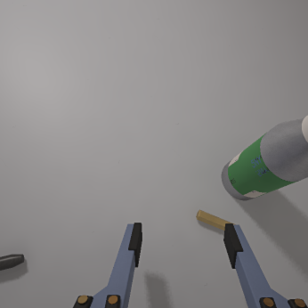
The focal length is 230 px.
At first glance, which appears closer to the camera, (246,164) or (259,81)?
(246,164)

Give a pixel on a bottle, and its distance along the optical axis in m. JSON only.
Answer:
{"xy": [290, 152], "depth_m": 0.154}

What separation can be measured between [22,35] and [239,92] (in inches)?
10.09

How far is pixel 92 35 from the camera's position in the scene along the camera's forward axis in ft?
0.935

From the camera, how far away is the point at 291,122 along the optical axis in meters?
0.162

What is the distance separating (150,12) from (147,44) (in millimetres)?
58

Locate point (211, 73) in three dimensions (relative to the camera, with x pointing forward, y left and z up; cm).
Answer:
(29.5, -7.3, 10.1)

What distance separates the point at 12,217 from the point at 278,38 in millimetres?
404

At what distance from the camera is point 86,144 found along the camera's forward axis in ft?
0.755

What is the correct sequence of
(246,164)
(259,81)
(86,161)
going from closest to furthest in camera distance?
(246,164)
(86,161)
(259,81)

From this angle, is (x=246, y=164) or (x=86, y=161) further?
(x=86, y=161)

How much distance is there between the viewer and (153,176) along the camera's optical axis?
22.9 cm

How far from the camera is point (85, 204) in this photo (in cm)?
20.8

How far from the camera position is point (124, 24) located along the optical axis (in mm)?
301

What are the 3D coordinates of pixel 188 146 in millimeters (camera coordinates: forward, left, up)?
(248, -37, 8)

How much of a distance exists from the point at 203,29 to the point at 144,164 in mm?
216

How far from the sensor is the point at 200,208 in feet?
0.734

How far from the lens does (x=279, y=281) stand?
0.684 feet
